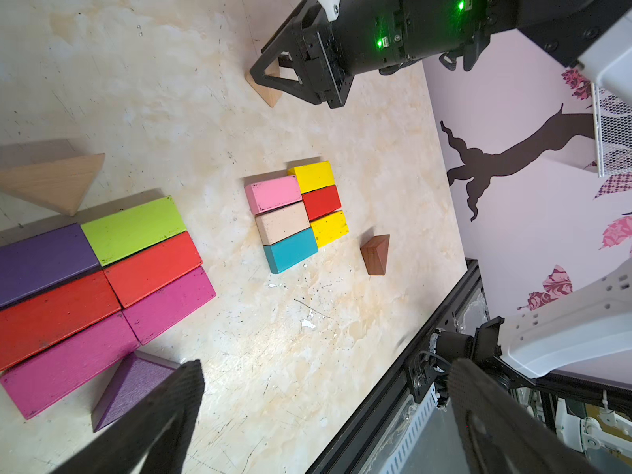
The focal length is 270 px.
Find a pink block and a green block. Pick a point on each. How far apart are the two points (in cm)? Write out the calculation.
Pink block: at (40, 380), depth ≈ 15.5 cm
Green block: at (129, 231), depth ≈ 19.2 cm
Offset across the image ≈ 8.6 cm
Depth offset = 19.2 - 15.5 = 3.7 cm
Straight-line distance = sqrt(offset across the image^2 + depth offset^2) = sqrt(8.6^2 + 3.7^2) = 9.4 cm
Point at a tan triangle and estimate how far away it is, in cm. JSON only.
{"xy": [53, 185], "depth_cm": 15.7}
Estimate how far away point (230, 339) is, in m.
0.25
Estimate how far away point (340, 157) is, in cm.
38.6
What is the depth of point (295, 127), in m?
0.33
